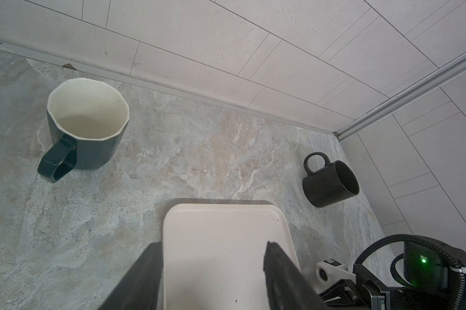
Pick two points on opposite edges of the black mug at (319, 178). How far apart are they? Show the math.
Real span ≈ 11.9 cm
Edges: (302, 185), (349, 168)
Span in the image = sqrt((349 - 302)^2 + (185 - 168)^2) = 50 px
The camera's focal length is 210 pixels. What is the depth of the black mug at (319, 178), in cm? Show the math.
Depth = focal length * real span / span in the image = 210 * 11.9 / 50 = 50.0 cm
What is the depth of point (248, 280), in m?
0.361
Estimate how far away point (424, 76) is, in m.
0.655
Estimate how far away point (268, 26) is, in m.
0.439
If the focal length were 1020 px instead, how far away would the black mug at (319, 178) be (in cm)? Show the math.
Depth = focal length * real span / span in the image = 1020 * 11.9 / 50 = 242.8 cm
